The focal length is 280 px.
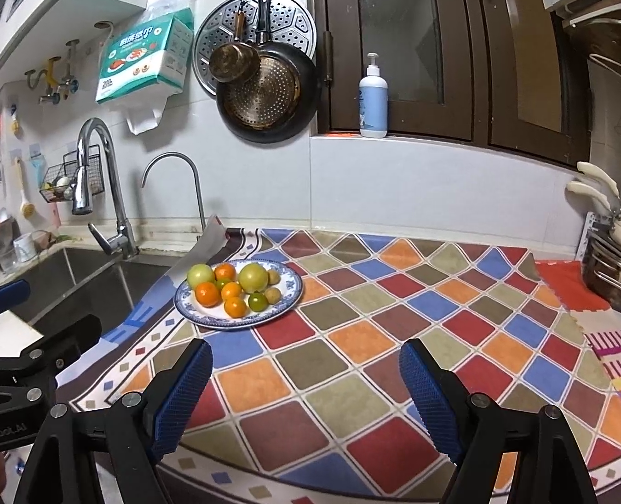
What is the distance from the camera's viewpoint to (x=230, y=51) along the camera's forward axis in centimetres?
42.1

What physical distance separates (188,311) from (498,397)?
44.9 centimetres

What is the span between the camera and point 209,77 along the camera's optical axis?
0.534 meters

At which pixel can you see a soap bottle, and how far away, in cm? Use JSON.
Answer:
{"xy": [373, 100], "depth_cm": 51.2}

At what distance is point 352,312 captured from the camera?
42.4 cm

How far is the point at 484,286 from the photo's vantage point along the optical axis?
476 mm

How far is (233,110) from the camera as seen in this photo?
0.526m

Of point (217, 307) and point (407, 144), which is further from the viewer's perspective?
point (407, 144)

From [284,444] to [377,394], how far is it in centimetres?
11.6

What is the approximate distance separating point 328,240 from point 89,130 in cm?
57.7

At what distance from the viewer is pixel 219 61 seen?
1.416 feet

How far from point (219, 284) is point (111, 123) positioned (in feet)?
2.123

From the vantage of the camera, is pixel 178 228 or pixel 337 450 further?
pixel 178 228

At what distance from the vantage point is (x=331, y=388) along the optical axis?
29.0 centimetres

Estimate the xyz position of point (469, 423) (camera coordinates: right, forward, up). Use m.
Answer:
(0.046, 0.061, -0.049)

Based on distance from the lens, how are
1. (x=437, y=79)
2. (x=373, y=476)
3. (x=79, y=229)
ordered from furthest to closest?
(x=79, y=229) → (x=437, y=79) → (x=373, y=476)

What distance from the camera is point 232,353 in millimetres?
342

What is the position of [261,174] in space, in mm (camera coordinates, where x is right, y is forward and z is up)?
(-109, 621, 175)
